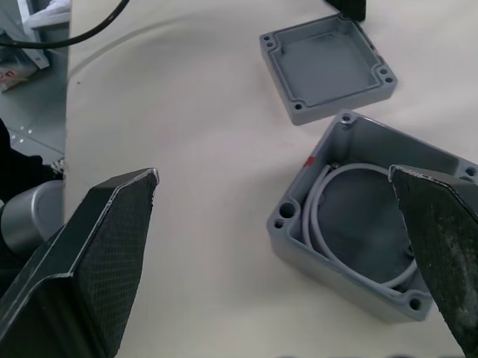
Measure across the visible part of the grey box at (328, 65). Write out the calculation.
True size ≈ 7.2 cm
Endpoints: (275, 81), (376, 51)
Size in the image = √((376 - 275)² + (81 - 51)²) = 105 px
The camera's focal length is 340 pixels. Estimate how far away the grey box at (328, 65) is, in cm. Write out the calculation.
Distance from the camera = focal length · true size / size in the image = 340 · 7.2 / 105 = 23.3 cm
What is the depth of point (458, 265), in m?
0.071
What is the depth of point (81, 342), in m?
0.061
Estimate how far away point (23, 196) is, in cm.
34.7
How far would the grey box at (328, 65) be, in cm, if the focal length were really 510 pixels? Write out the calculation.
Distance from the camera = focal length · true size / size in the image = 510 · 7.2 / 105 = 35.0 cm
